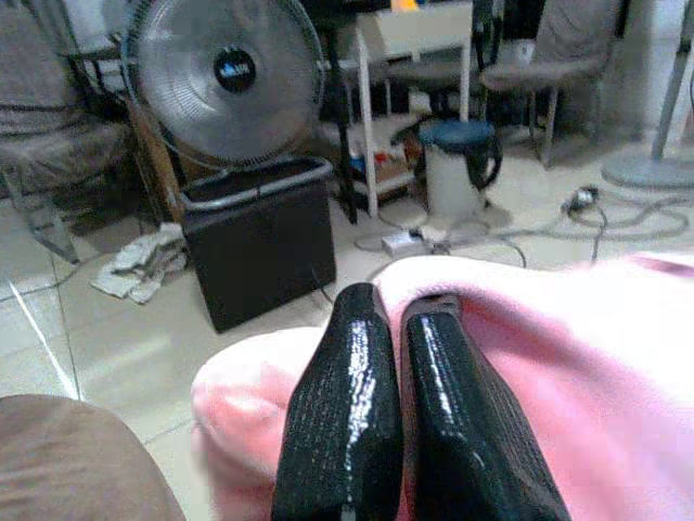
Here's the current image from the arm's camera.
depth of the fan at pixel (221, 79)
a) 467mm b) 968mm
b)
Tell which is farther away: point (278, 183) or point (114, 271).
a) point (278, 183) b) point (114, 271)
b)
How far away from the viewer does point (16, 174) sit?
a) 960mm b) 1449mm
b)
How far is point (94, 377) from where the picture was taken?
a) 1024mm b) 1693mm
a)
